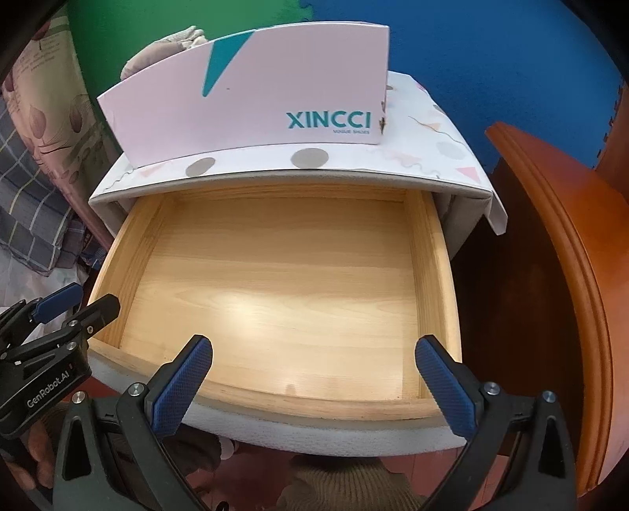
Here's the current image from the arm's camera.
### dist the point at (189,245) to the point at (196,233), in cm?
2.1 centimetres

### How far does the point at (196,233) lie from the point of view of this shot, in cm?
30.8 centimetres

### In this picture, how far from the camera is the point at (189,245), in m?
0.298 metres

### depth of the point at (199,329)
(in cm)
23.9 centimetres

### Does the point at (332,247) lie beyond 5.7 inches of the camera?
yes

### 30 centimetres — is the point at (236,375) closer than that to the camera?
yes

